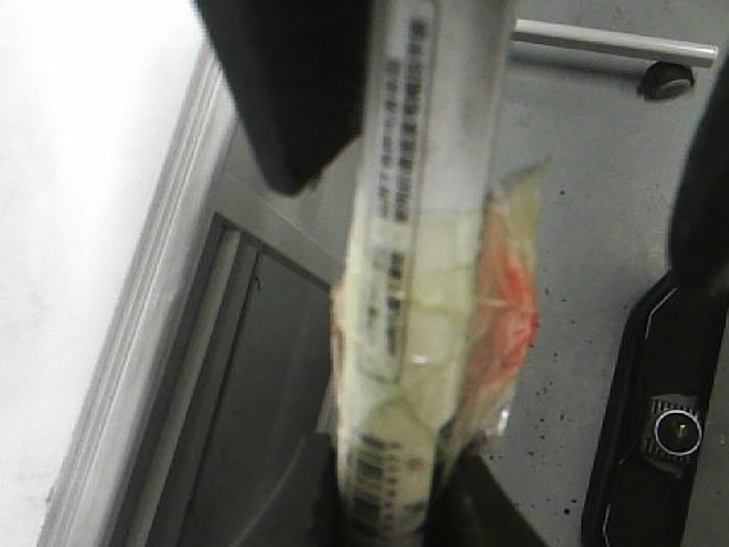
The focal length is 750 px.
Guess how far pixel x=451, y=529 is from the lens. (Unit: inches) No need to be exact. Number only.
4
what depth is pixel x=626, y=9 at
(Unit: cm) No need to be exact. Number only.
110
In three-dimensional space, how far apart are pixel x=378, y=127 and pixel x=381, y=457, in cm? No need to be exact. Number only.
4
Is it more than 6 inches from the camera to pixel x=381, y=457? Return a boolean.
False
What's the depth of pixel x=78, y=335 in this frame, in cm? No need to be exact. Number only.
25
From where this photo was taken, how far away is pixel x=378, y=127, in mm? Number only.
78
